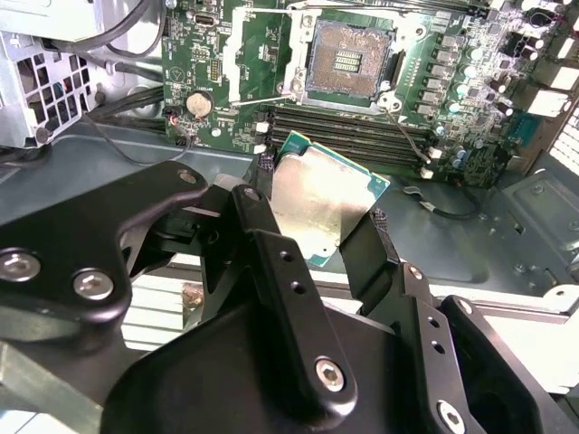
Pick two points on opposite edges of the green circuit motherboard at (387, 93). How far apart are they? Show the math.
Actual span ~ 30.8 cm
Edges: (165, 93), (569, 93)
Span in pixels = 569 - 165 = 404 px
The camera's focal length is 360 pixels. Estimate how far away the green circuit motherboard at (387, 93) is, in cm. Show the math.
Depth = focal length * actual span / span in pixels = 360 * 30.8 / 404 = 27.4 cm
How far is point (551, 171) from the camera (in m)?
0.268
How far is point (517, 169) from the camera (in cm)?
29.6
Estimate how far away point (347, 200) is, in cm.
15.0
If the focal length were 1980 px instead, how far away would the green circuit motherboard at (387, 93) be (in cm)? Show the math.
Depth = focal length * actual span / span in pixels = 1980 * 30.8 / 404 = 151.0 cm
